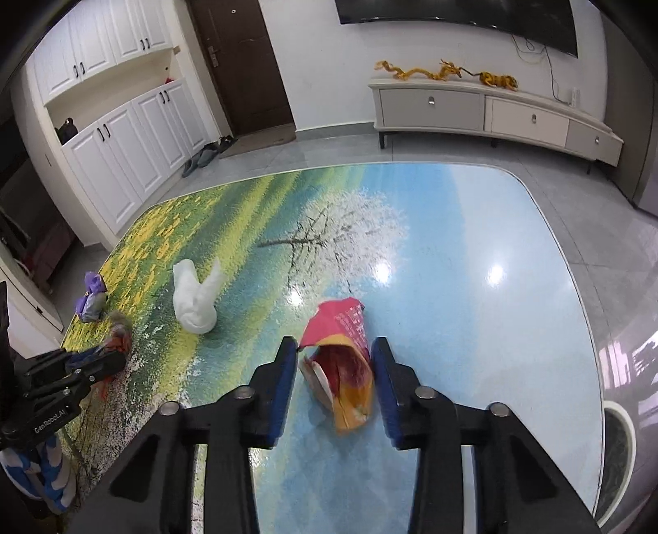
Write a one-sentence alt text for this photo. A black gripper reaches toward a crumpled wrapper on a table printed with a colourful landscape in a tiled room.
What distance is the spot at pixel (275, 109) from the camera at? 1.997 m
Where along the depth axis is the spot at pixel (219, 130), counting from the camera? 2.074 m
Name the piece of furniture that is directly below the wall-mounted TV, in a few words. A low cabinet with drawers
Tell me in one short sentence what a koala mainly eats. A koala mainly eats eucalyptus leaves.
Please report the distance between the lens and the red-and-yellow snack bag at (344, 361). 0.112 m
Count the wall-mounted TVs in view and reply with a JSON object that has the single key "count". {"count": 1}
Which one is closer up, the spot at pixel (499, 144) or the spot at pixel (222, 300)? the spot at pixel (222, 300)
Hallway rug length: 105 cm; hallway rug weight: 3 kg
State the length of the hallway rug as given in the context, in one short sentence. The hallway rug is 105 cm long.
